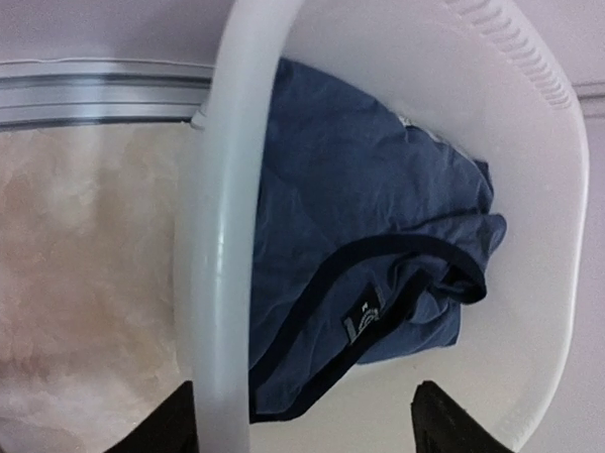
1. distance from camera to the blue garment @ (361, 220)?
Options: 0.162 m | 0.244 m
0.244 m
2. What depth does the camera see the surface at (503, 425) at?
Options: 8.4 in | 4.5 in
8.4 in
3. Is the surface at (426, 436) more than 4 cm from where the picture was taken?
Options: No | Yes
Yes
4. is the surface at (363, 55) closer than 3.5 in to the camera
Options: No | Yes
No
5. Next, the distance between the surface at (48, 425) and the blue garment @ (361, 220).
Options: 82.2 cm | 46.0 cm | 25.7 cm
25.7 cm
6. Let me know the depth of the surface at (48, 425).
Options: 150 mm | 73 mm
150 mm
